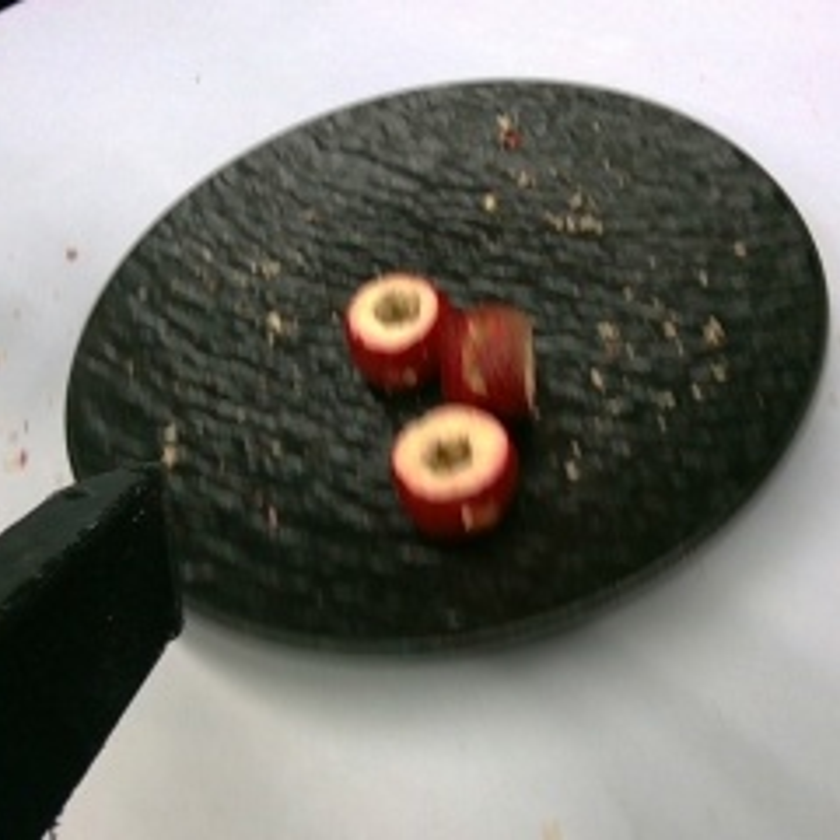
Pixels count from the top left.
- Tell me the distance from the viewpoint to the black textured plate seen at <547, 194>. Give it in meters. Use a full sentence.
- The depth of the black textured plate seen at <547, 194> is 0.244 meters.
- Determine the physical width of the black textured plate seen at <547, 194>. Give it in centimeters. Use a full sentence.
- The true width of the black textured plate seen at <547, 194> is 19.9 centimeters.
